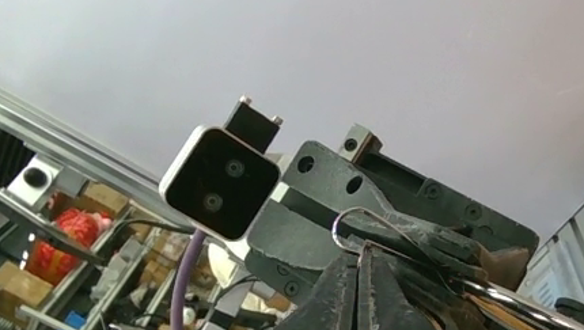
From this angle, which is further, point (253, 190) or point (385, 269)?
point (253, 190)

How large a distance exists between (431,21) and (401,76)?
0.222 ft

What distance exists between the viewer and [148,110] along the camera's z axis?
28.32 inches

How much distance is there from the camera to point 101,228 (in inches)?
173.69

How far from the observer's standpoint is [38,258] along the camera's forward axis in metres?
4.364

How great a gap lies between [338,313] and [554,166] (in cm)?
61.7

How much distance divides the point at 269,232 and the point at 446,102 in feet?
1.483

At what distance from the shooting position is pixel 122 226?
4.271m

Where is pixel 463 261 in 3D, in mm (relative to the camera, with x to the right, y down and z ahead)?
(42, 24, 137)

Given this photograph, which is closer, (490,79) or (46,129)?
(490,79)

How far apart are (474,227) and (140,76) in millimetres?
558

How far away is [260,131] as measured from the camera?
0.280 m

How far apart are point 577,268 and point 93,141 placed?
592 millimetres

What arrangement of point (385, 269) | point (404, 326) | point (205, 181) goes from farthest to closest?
point (205, 181) > point (385, 269) > point (404, 326)

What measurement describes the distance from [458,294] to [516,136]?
0.546 metres

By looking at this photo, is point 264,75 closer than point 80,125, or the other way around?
point 264,75

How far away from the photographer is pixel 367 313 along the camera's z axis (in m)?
0.101

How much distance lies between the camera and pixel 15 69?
0.729m

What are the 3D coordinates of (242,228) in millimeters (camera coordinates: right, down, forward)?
(-22, 29, 269)

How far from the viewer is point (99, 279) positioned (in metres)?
4.629

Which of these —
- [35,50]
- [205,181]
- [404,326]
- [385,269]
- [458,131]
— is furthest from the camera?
[35,50]

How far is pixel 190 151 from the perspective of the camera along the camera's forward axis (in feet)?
0.851

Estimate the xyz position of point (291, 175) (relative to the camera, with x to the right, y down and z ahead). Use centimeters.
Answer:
(0.1, 0.5, 23.9)
